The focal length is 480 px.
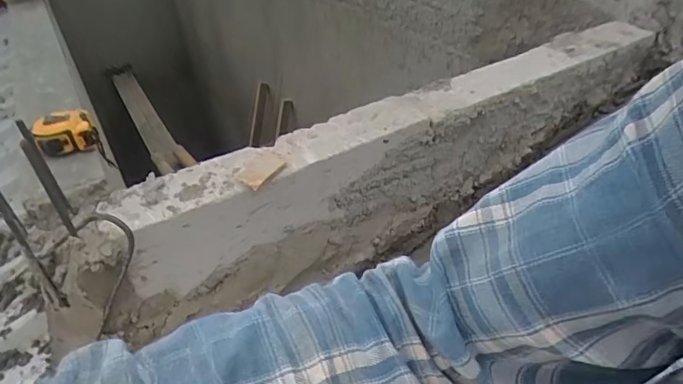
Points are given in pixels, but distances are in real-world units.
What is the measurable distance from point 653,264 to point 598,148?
0.06 meters

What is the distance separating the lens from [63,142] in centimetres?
66.8

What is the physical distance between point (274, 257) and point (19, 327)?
69.4cm

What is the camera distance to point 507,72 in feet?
2.95

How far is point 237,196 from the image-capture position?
625mm

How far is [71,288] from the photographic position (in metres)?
0.57

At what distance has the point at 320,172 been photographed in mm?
674

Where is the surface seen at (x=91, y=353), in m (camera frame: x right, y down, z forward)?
(-0.113, 0.073, 0.214)

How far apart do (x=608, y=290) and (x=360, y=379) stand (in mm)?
116

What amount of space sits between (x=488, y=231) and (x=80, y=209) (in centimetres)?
55.5

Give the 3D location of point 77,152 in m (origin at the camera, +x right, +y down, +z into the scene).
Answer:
(-0.376, -0.057, 0.679)

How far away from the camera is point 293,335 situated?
0.773 feet

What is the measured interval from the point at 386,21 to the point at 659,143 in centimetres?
176.8

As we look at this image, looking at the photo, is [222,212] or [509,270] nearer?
[509,270]

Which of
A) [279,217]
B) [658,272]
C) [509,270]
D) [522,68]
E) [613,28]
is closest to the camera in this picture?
[658,272]

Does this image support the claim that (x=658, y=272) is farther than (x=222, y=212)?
No

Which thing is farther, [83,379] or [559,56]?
[559,56]

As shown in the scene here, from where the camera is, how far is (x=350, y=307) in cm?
25.0

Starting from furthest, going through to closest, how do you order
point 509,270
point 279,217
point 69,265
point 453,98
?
point 453,98 > point 279,217 > point 69,265 > point 509,270

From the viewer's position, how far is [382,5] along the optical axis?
184.7 centimetres

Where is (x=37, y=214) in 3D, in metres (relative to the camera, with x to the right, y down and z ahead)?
(-0.383, 0.028, 0.600)

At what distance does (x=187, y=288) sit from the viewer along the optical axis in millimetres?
654

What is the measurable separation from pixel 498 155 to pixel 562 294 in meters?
0.70
